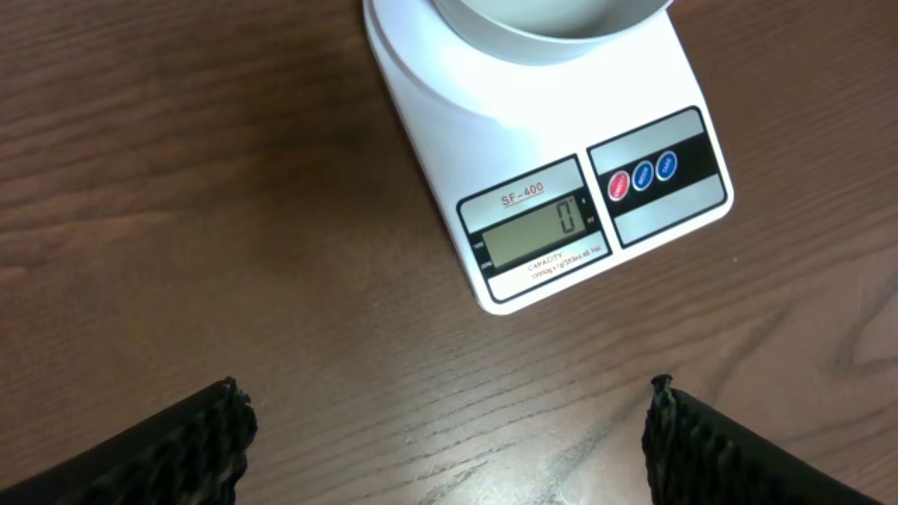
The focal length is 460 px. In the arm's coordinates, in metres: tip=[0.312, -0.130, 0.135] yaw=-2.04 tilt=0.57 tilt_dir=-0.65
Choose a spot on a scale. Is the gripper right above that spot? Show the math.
Scale: pixel (568, 153)
Where the gripper would land: (418, 346)
Offset right in the picture ≈ 0.072 m
Offset up in the picture ≈ 0.098 m
Picture right, in the arm's axes = (cos(yaw), sin(yaw)) = (cos(-2.04), sin(-2.04)) = (-0.452, -0.892)
Picture up, in the arm's axes = (-sin(yaw), cos(yaw)) = (0.892, -0.452)
Move = offset right * picture right + offset up * picture up = 0.072 * (-0.452, -0.892) + 0.098 * (0.892, -0.452) = (0.055, -0.109) m
Target = tip + move = (0.312, -0.130) + (0.055, -0.109) = (0.367, -0.239) m
Length of the move = sqrt(0.055^2 + (-0.109)^2) = 0.122 m
Lined up (within 0.02 m)? 0.122 >= 0.02, so no
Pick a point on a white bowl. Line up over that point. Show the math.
White bowl: pixel (510, 39)
Where the gripper would land: (418, 346)
Offset right in the picture ≈ 0.028 m
Offset up in the picture ≈ 0.123 m
Picture right, in the arm's axes = (cos(yaw), sin(yaw)) = (cos(-2.04), sin(-2.04)) = (-0.452, -0.892)
Picture up, in the arm's axes = (-sin(yaw), cos(yaw)) = (0.892, -0.452)
Move = offset right * picture right + offset up * picture up = 0.028 * (-0.452, -0.892) + 0.123 * (0.892, -0.452) = (0.097, -0.081) m
Target = tip + move = (0.312, -0.130) + (0.097, -0.081) = (0.409, -0.211) m
Length of the move = sqrt(0.097^2 + (-0.081)^2) = 0.126 m
Already lined up (within 0.02 m)? 0.126 >= 0.02, so no
